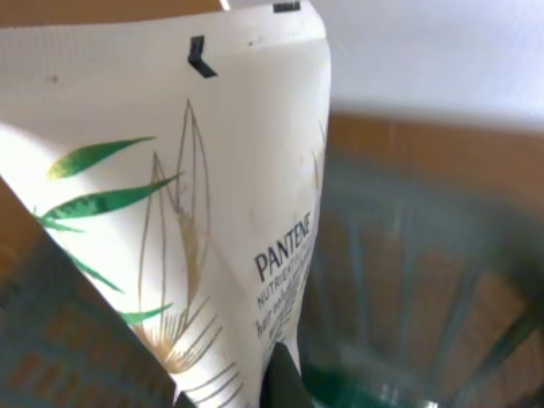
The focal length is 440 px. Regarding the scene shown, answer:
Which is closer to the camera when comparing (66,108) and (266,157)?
(66,108)

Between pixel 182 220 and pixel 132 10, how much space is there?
455mm

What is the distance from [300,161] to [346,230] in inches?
7.70

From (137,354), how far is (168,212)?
332 millimetres

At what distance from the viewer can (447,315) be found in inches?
11.22

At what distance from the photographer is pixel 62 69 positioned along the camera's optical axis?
0.198 ft

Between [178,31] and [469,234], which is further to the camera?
[469,234]

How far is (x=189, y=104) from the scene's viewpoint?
7.0 centimetres

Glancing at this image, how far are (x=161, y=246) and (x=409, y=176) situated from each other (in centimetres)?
18.6

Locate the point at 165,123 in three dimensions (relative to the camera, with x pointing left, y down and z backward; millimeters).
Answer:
(16, -12, -67)

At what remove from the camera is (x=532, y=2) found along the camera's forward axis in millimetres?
456

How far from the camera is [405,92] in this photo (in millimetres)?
612

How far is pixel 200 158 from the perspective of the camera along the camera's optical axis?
0.070 meters

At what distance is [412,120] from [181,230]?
0.615m

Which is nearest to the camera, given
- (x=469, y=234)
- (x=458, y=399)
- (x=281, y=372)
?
(x=281, y=372)

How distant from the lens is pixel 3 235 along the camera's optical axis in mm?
361

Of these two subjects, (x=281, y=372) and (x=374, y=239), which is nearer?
(x=281, y=372)

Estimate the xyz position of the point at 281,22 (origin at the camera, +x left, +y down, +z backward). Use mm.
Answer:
(-2, -35, -86)

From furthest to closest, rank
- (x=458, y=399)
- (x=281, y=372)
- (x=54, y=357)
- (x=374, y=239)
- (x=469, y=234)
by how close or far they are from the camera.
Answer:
(x=458, y=399)
(x=54, y=357)
(x=374, y=239)
(x=469, y=234)
(x=281, y=372)

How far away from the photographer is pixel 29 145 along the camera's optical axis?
56 millimetres

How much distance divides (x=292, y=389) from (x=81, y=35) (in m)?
0.066

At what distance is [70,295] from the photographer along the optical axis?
0.289 m

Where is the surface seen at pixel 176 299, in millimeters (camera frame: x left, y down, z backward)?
(15, 15, -66)
